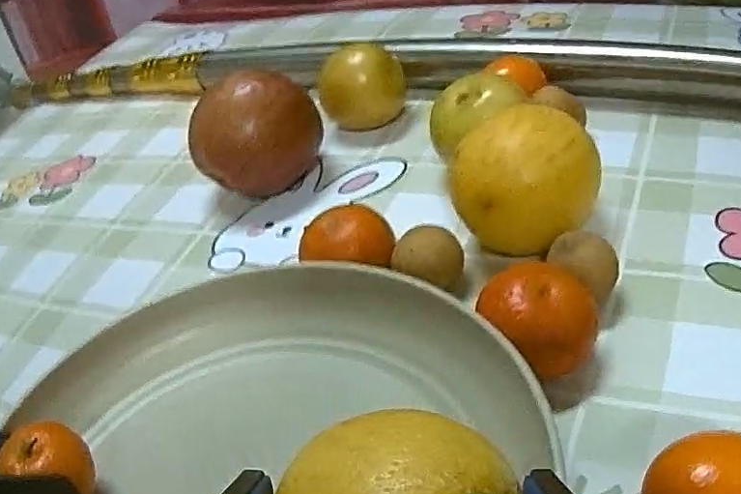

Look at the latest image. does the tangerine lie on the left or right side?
right
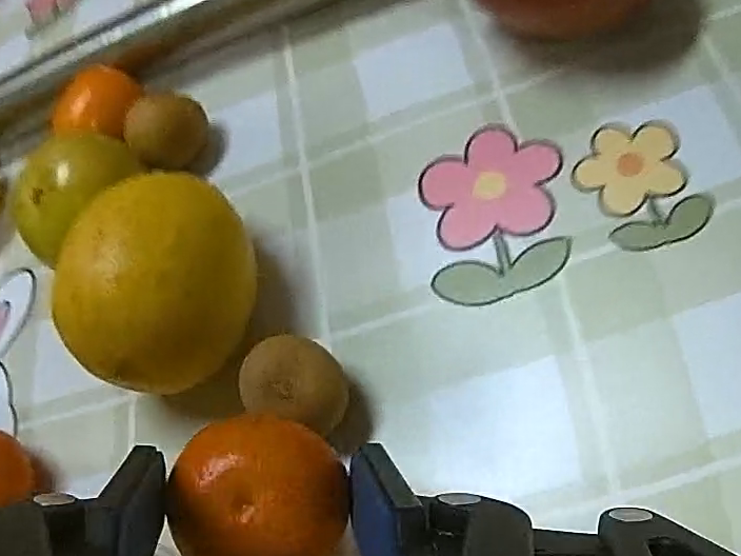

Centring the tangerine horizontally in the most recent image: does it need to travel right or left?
right
